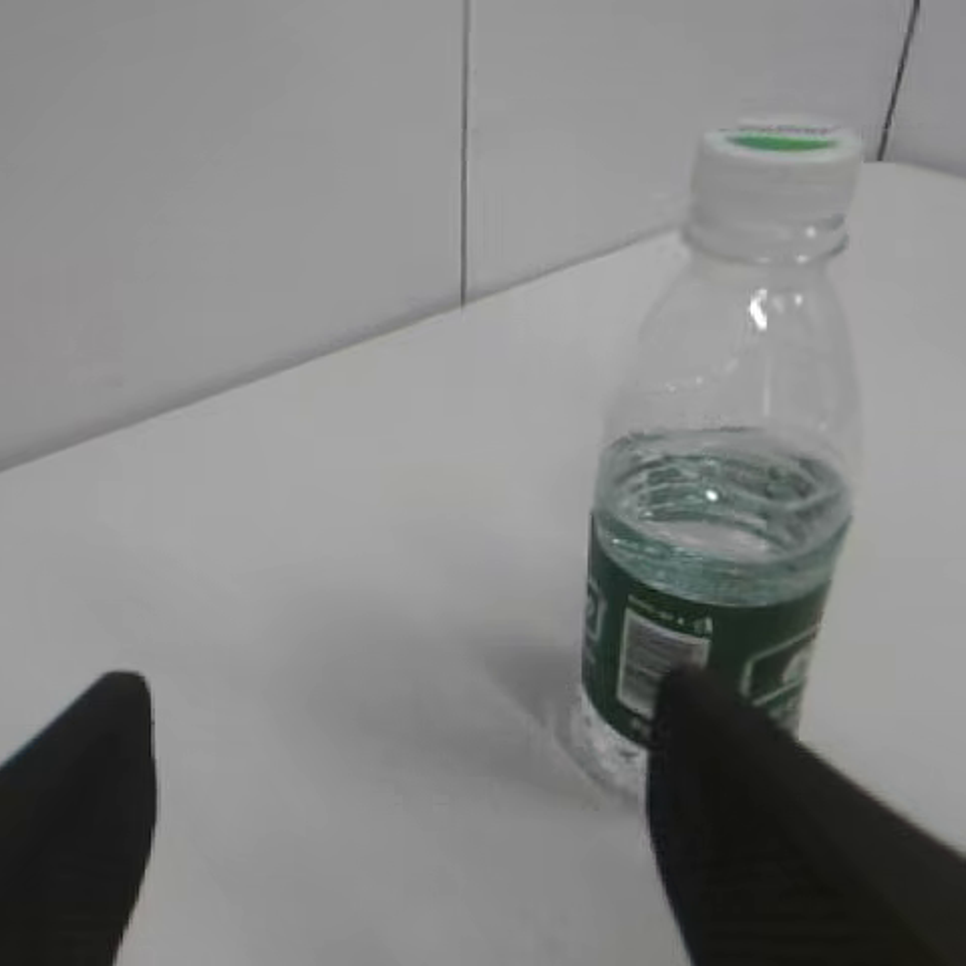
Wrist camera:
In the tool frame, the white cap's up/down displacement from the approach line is 5.7 cm up.
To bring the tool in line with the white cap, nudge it right.
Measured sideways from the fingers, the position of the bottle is 7.7 cm right.
